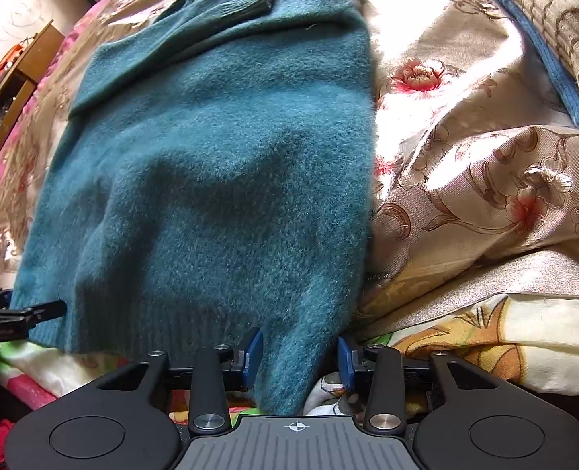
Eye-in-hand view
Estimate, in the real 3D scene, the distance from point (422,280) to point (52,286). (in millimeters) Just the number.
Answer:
359
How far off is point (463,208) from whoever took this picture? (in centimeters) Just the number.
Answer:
12.9
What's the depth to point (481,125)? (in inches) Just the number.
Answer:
5.9
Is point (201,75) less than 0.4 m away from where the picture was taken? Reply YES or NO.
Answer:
YES.
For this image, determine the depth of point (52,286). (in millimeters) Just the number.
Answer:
260
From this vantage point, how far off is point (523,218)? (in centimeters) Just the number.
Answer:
12.2
